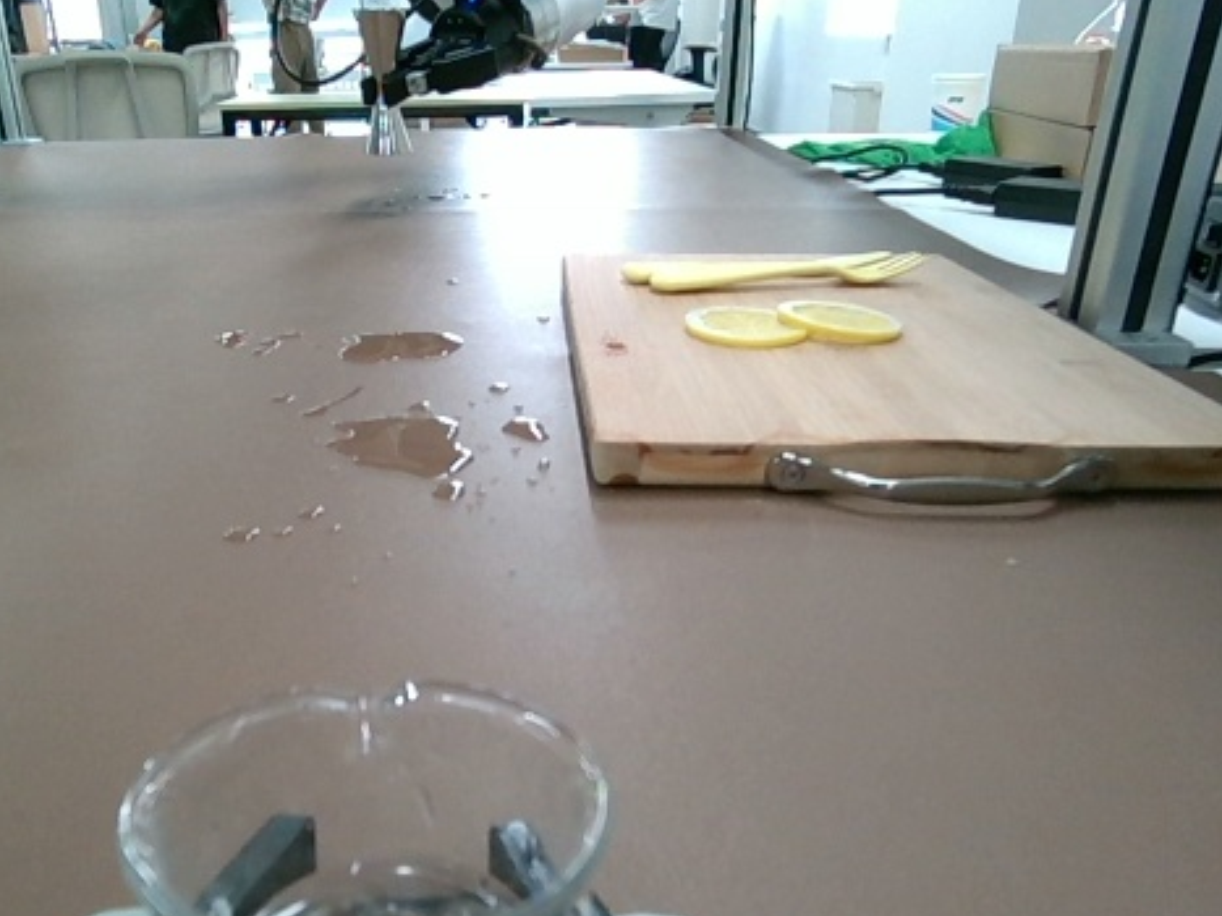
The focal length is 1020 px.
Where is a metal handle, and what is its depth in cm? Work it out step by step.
Location: (943, 490)
Edge pixels: (767, 476), (1107, 481)
Size in pixels = √((1107 - 767)² + (481 - 476)²) = 340 px
Actual size ≈ 11.7 cm
Depth = focal length × actual size / size in pixels = 1020 × 11.7 / 340 = 35.1 cm
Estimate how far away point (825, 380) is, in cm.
41.3
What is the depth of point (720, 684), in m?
0.25
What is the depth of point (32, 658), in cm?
26.8
